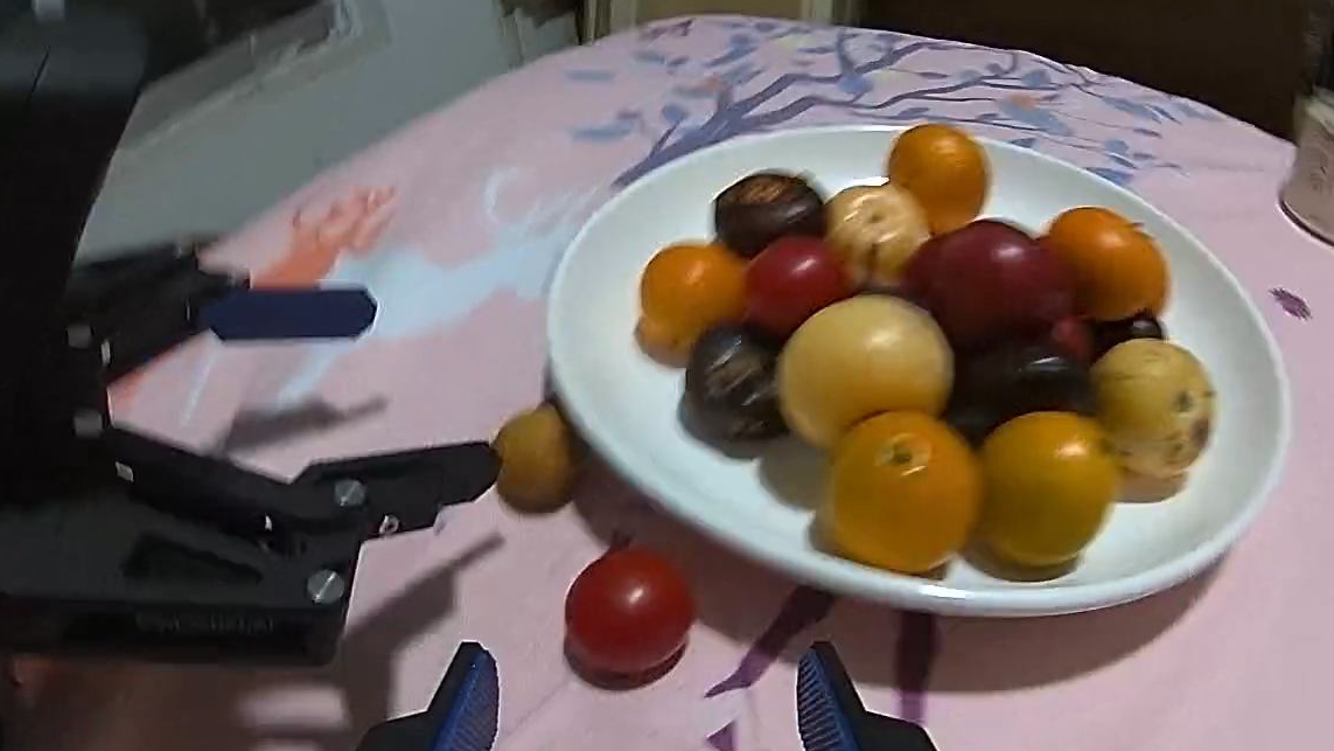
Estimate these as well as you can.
[request] After rotating the image 360 degrees, does the small yellow fruit at pixel <533, 443> appear to the left of the small yellowish-brown round fruit at pixel <871, 353>?
[reply] Yes
[request] Claim one: the small yellowish-brown round fruit at pixel <871, 353> sits left of the red tomato at pixel <631, 600>. Claim two: the small yellowish-brown round fruit at pixel <871, 353> sits right of the red tomato at pixel <631, 600>. Which claim is false, the second claim or the first claim?
[reply] The first claim
